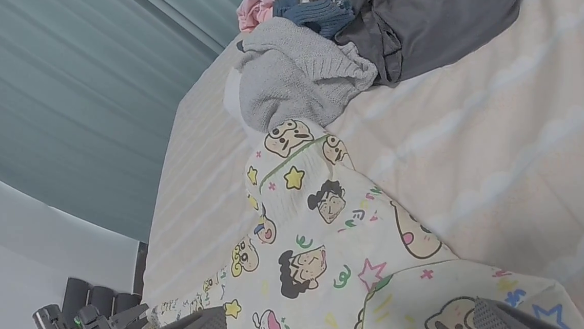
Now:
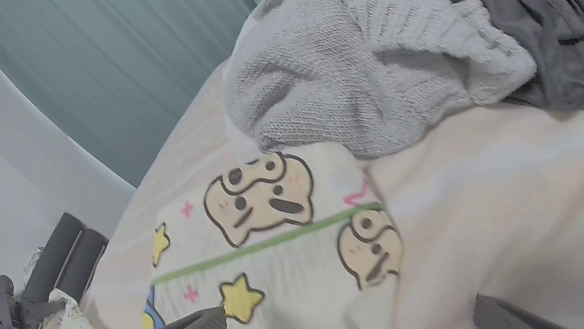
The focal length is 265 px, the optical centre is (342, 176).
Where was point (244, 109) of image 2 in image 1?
[259, 120]
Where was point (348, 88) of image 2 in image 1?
[305, 99]
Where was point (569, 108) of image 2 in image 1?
[395, 82]
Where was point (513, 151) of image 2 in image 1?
[375, 105]
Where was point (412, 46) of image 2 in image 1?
[326, 76]
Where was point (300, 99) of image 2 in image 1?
[285, 109]
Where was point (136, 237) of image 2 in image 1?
[183, 235]
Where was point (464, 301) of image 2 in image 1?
[363, 157]
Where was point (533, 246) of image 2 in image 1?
[382, 133]
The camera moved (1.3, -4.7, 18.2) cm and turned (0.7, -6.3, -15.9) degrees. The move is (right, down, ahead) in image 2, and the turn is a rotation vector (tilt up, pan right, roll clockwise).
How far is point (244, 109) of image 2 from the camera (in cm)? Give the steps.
Match in image 1: (259, 120)
Lens distortion: small
With the camera's turn undone = (259, 120) rotated by (-0.7, 6.3, 15.9) degrees = (307, 109)
Parallax in x = 307 − 244 = 63 px
Pixels from centre = 307 − 342 = -35 px
Depth = (focal length × move right − pixels from centre × move ahead) / parallax = (265 × 1.3 − (-35) × 18.2) / 63 = (344.5 − (-637)) / 63 = 981.5 / 63 = 15.6 cm
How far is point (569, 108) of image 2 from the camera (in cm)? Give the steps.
Match in image 1: (395, 82)
Lens distortion: too large to triangulate
Depth by eye ≈ 9.9 cm
